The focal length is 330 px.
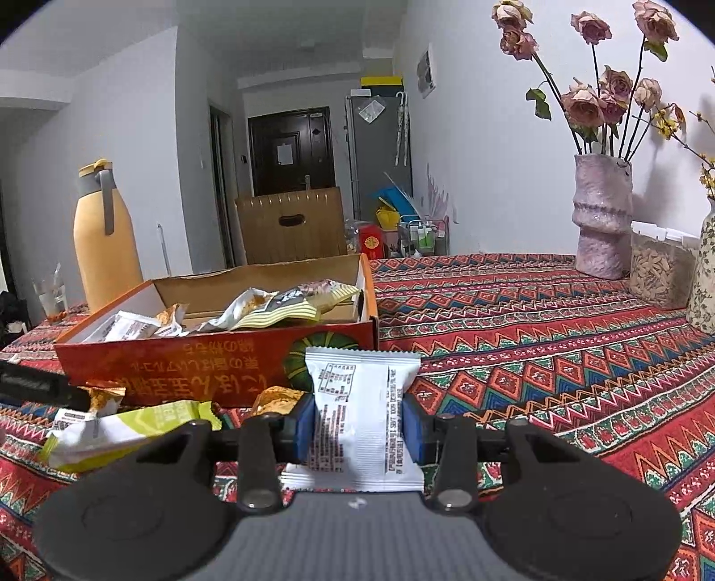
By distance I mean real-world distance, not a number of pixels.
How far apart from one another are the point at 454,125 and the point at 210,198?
8.181ft

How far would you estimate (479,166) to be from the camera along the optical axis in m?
1.360

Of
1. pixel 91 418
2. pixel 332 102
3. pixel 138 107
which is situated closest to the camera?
pixel 91 418

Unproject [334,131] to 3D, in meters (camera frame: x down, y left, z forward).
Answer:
(-2.716, 0.345, 4.175)

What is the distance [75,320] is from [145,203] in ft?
7.954

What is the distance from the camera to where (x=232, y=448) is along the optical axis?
8.8cm

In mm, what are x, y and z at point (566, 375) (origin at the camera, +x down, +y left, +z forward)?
(48, -189, 258)

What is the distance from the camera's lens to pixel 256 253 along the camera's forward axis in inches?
44.46

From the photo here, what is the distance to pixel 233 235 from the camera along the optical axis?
12.206 ft

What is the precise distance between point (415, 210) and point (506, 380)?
2.450 meters

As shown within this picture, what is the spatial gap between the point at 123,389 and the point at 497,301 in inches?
18.03

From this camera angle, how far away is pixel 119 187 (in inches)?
87.45

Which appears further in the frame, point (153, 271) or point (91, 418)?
point (153, 271)

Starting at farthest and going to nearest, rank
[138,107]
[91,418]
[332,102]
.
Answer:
[332,102]
[138,107]
[91,418]

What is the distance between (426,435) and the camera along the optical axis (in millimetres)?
95

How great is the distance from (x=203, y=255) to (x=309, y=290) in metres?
2.991

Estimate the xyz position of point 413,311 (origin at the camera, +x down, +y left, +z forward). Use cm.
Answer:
(-1.4, -7.0, 42.1)

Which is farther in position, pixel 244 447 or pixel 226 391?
pixel 226 391

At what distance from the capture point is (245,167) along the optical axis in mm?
4121

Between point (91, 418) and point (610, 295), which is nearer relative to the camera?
point (91, 418)

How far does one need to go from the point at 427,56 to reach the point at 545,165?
5.043 feet

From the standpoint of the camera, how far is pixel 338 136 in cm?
420.2

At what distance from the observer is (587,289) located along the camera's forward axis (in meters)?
0.461
